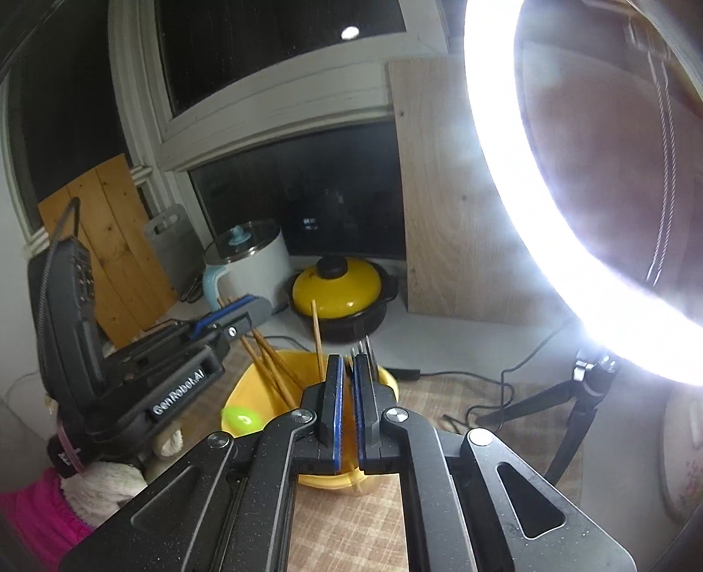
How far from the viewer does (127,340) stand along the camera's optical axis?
0.520 meters

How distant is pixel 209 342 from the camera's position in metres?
0.135

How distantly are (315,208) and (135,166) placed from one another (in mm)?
547

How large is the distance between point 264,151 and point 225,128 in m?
0.107

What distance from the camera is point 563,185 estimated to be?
104 millimetres

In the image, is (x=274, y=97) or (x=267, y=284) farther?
(x=267, y=284)

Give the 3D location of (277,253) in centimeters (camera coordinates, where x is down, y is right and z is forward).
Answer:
(-7.4, -13.2, 50.1)

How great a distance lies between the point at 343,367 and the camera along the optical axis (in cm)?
11.5

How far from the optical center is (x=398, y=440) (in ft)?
0.233

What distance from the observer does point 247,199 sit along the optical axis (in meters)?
0.622

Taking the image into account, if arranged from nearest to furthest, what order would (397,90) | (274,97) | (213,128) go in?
(397,90), (274,97), (213,128)

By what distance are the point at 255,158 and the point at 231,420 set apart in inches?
21.35

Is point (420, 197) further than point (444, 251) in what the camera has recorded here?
No

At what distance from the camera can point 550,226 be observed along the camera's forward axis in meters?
0.120

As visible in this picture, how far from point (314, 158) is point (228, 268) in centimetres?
27.2

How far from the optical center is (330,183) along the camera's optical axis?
0.518 m

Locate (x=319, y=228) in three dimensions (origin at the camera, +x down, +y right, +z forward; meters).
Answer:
(-0.145, -0.062, 0.603)
